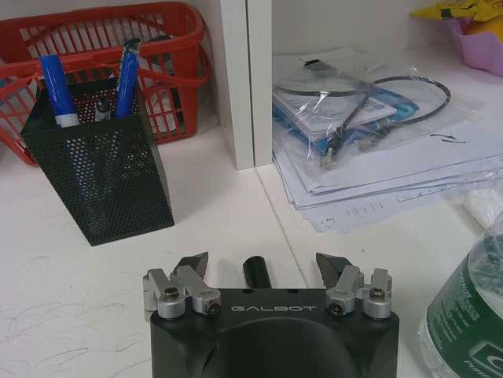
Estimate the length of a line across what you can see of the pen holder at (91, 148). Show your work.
Actual span ~ 12.7 cm
Opposite edges: (74, 85), (116, 239)
Apparent span = sqrt((116 - 74)**2 + (239 - 85)**2) = 160 px
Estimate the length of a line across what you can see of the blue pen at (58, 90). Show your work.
Actual span ~ 1.3 cm
Opposite edges: (49, 93), (67, 88)
Apparent span = sqrt((67 - 49)**2 + (93 - 88)**2) = 19 px
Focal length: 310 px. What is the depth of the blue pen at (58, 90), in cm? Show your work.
Distance = focal length * actual span / apparent span = 310 * 1.3 / 19 = 21.2 cm
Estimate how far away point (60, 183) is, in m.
0.212
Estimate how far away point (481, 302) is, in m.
0.127
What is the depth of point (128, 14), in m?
0.397
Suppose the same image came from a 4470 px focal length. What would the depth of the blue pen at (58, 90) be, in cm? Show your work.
Distance = focal length * actual span / apparent span = 4470 * 1.3 / 19 = 305.8 cm
